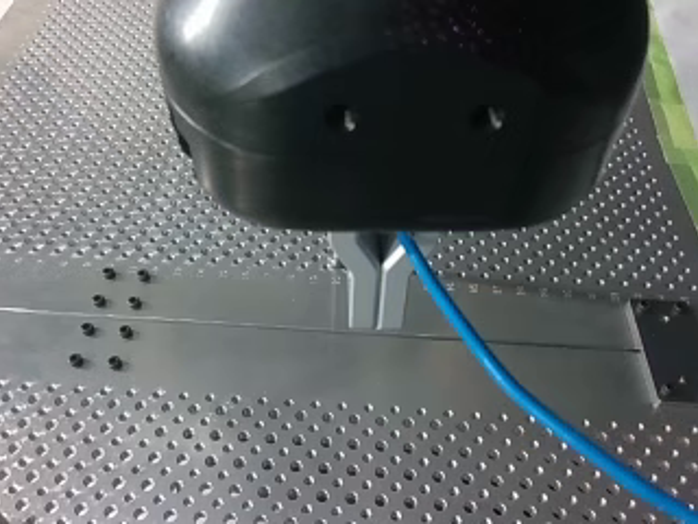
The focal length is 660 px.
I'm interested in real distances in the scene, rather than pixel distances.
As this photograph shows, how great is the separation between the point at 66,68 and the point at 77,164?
17.9 cm

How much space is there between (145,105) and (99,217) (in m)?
0.176

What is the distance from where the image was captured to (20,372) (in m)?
0.501

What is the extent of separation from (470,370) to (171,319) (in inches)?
9.65

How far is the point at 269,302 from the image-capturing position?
559mm

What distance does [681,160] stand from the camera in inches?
27.80

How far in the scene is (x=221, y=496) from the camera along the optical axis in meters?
0.443

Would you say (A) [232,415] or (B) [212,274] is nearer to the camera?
(A) [232,415]

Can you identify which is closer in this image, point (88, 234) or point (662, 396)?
point (662, 396)

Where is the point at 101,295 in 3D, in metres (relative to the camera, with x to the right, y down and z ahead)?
(-0.208, 0.028, 0.551)

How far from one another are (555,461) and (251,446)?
216 millimetres

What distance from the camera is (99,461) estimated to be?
45.6cm

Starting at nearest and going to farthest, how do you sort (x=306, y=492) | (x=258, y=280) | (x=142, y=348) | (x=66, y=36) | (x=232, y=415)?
(x=306, y=492), (x=232, y=415), (x=142, y=348), (x=258, y=280), (x=66, y=36)

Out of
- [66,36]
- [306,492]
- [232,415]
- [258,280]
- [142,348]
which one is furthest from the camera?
[66,36]

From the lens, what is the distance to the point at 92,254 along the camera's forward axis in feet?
1.920

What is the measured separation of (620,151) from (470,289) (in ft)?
0.865

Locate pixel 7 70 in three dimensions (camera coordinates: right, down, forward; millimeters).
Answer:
(-398, -222, 769)

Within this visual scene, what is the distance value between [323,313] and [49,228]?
0.890 ft

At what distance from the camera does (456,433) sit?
0.484 m

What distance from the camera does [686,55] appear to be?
2.781ft

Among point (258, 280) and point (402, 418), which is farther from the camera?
point (258, 280)

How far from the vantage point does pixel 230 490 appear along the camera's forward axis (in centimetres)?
44.8

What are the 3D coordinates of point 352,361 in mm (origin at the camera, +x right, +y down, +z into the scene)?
(3, 79, 522)
